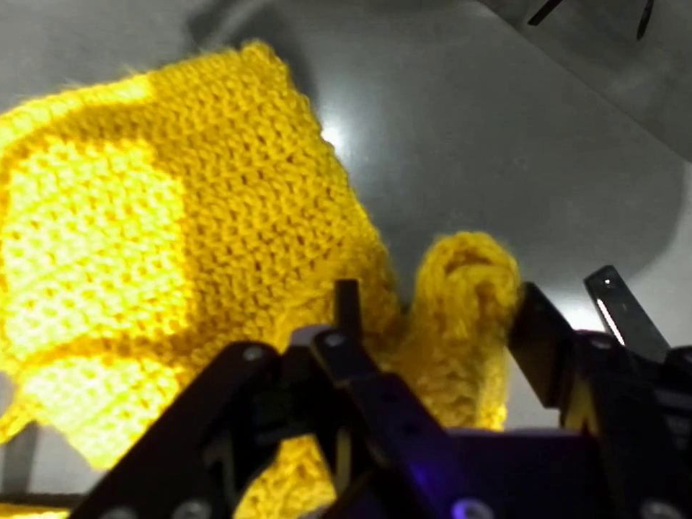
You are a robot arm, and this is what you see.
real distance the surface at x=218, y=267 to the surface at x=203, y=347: 3.1 cm
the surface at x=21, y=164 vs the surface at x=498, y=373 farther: the surface at x=21, y=164
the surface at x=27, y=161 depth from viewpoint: 19.3 cm
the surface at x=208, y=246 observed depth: 20.2 cm
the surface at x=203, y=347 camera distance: 19.6 cm
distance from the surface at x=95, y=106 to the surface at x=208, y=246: 7.1 cm
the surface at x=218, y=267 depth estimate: 20.2 cm
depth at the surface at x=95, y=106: 20.5 cm
